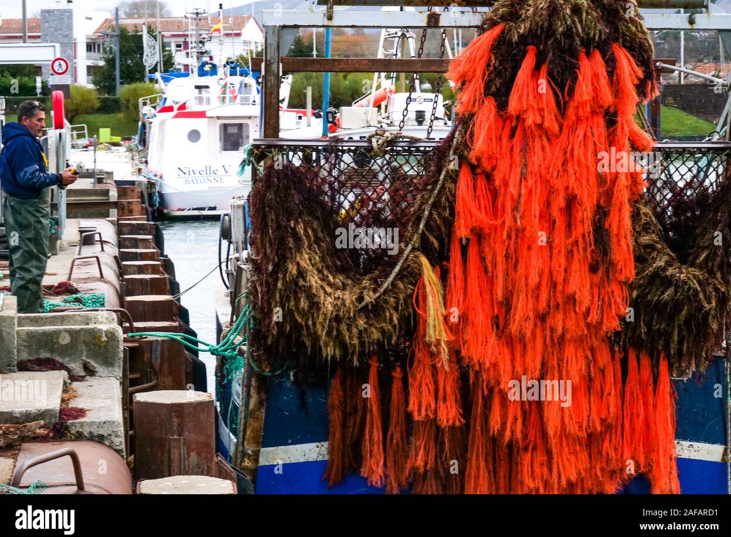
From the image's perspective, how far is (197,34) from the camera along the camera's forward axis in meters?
41.1

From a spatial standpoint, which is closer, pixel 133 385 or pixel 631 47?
pixel 631 47

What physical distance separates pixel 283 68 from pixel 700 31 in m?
2.69

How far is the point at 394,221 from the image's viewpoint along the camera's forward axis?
5929mm

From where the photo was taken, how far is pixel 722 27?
5.90 m

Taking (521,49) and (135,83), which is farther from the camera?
(135,83)

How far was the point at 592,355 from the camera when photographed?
18.7 feet

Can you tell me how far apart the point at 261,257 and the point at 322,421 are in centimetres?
120

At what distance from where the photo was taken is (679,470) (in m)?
6.30

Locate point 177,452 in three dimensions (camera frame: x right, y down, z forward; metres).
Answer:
(-1.13, 1.10, 5.96)

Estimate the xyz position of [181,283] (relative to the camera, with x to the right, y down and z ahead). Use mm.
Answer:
(-3819, 316, 20616)

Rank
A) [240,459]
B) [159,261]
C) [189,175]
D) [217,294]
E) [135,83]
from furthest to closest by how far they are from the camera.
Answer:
[135,83]
[189,175]
[159,261]
[217,294]
[240,459]

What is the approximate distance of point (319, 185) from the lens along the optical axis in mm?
5910

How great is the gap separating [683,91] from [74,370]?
91.7ft

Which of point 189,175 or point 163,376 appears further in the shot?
point 189,175

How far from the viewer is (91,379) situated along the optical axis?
20.3 ft

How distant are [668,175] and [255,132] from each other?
27256 millimetres

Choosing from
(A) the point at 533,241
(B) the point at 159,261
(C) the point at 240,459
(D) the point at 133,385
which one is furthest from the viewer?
(B) the point at 159,261

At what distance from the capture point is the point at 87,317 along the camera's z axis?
7.08 metres

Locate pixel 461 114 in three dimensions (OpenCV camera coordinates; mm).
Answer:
(540, -866, 5579)

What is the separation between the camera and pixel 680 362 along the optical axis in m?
5.84

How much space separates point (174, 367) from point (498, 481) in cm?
377
